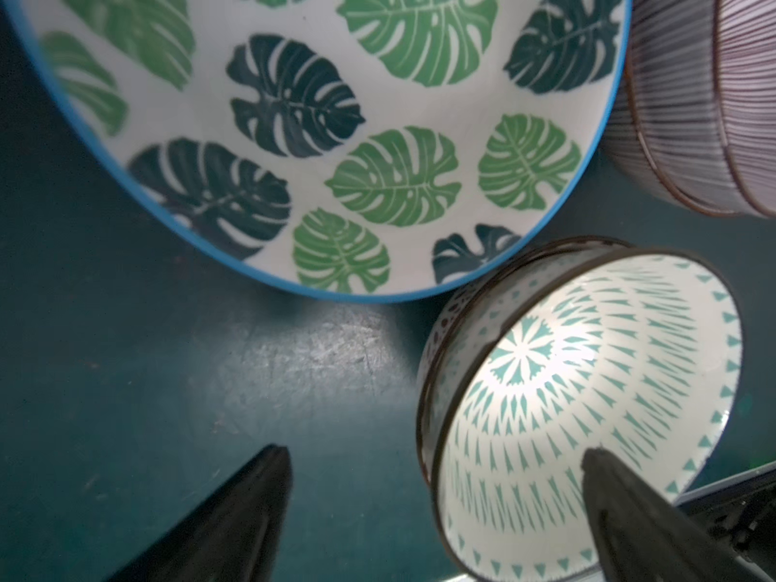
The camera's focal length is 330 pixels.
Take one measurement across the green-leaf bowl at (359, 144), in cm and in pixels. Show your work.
Real size ≈ 10.9 cm
Edges: (91, 151), (593, 151)
Apparent size = 593 - 91 = 502 px
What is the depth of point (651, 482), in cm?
14.0
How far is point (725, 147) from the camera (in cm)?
8.2
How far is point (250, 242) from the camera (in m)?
0.076
